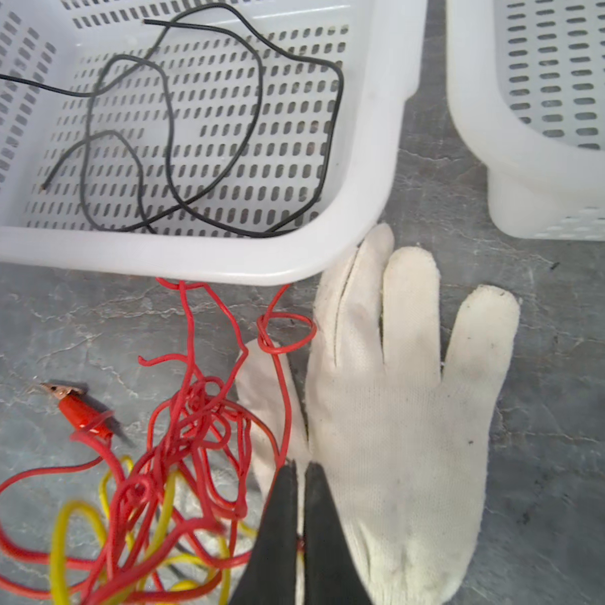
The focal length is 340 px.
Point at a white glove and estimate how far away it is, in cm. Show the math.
Position in the image: (398, 423)
Edge pixels: (306, 401), (487, 434)
Apparent span = √((487 - 306)² + (434 - 401)²) = 184 px
True span ≈ 8.6 cm
Distance = focal length · true span / apparent span = 340 · 8.6 / 184 = 15.9 cm
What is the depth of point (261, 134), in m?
0.243
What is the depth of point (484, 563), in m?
0.149
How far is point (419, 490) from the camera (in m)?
0.157
